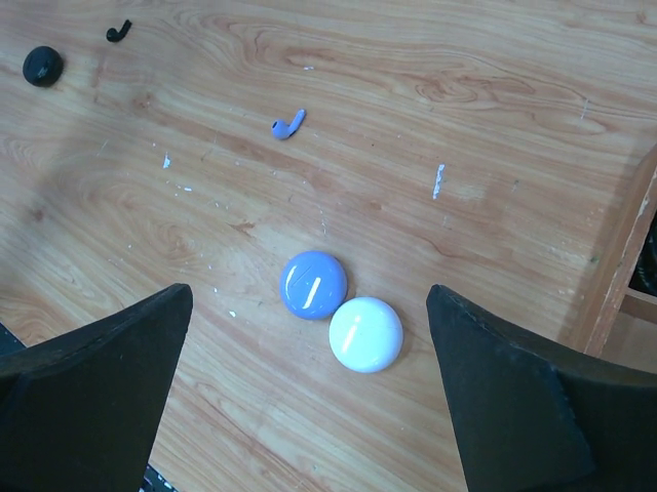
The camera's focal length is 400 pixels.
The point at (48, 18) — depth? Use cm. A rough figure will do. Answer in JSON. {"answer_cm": 51}
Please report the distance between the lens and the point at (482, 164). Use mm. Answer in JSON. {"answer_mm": 275}
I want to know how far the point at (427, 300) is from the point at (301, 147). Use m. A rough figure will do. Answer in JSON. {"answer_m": 0.21}
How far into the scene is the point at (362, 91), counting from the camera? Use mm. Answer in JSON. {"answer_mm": 322}
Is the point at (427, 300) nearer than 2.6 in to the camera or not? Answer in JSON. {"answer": false}
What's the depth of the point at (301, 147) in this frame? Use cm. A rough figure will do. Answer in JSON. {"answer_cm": 33}
